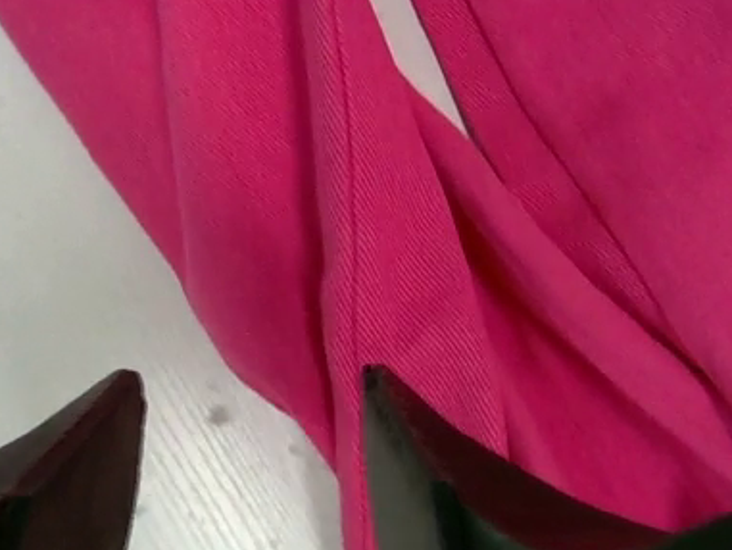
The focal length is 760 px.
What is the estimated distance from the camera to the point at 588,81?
0.225m

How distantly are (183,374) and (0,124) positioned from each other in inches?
4.13

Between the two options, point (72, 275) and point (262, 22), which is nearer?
point (262, 22)

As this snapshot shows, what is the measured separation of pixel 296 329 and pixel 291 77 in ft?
0.231

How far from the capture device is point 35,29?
0.759 ft

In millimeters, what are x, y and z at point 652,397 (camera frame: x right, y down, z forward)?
(76, 33, 212)

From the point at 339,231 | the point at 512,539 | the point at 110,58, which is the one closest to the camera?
the point at 512,539

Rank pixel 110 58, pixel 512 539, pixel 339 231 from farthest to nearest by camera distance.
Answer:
pixel 110 58, pixel 339 231, pixel 512 539

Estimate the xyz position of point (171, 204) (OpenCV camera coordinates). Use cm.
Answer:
(-6.0, -2.2, 22.9)

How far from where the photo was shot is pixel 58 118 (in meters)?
0.244

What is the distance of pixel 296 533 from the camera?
0.251 m

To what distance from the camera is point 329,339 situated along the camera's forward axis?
0.205 metres

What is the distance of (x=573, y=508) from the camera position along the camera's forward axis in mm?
81

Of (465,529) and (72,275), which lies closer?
(465,529)

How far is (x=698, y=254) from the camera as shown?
21.2 cm

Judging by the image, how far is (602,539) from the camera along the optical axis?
0.225ft

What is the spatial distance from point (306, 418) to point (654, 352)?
9.7cm

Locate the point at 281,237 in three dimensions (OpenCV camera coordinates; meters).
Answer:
(-0.024, -0.011, 0.214)

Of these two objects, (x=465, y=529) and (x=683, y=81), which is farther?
(x=683, y=81)

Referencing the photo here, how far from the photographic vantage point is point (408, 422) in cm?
11.1

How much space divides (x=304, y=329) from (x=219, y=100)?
0.068 m

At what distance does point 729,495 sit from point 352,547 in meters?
0.106

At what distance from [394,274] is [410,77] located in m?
0.070
